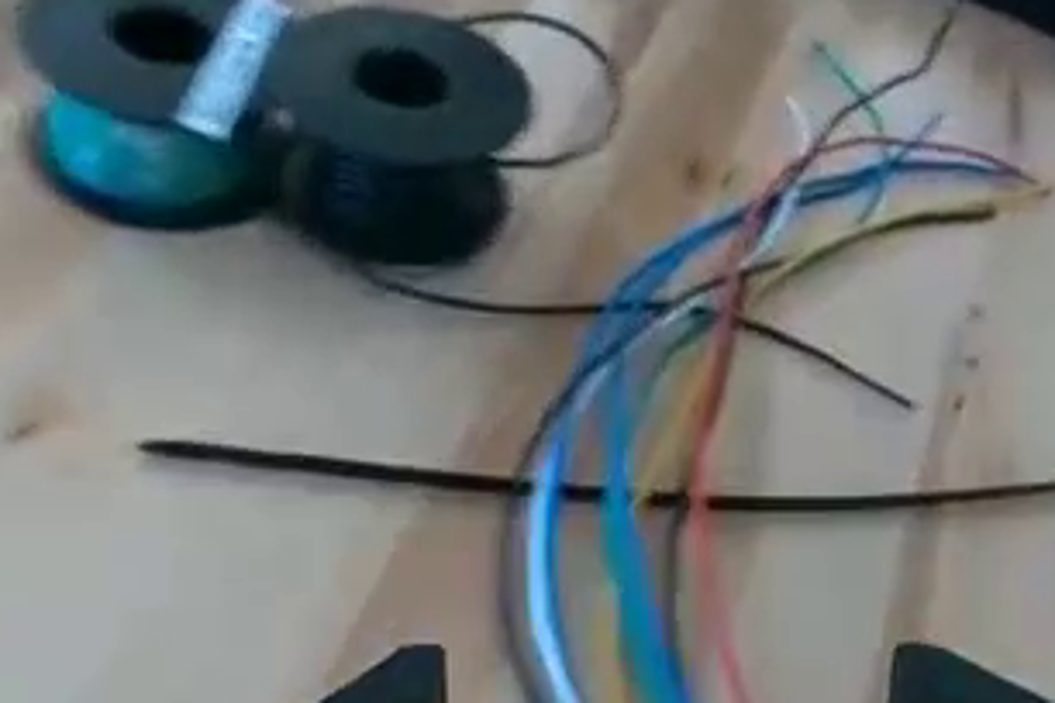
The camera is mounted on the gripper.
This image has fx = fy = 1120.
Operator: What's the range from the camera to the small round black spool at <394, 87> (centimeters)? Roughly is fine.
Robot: 29
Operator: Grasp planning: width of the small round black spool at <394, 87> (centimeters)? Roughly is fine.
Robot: 6
